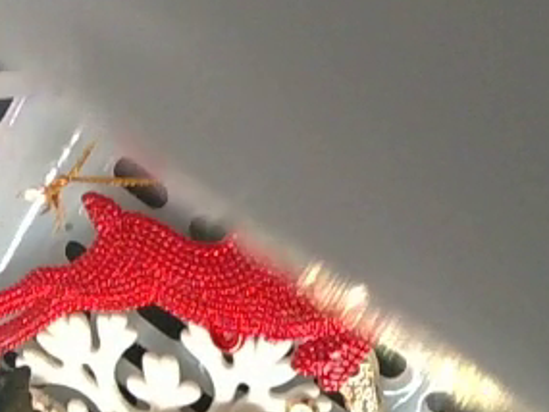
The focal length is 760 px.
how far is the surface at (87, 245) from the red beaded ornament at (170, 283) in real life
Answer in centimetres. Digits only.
1.9
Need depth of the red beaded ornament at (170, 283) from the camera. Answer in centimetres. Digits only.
12.2
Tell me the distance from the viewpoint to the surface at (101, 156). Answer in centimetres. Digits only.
12.6
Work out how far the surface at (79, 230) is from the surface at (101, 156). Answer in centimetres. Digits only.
1.5
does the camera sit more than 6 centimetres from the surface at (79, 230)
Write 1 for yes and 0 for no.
1
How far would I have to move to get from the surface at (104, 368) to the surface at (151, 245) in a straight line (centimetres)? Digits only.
2.4
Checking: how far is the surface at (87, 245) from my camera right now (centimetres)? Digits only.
13.1
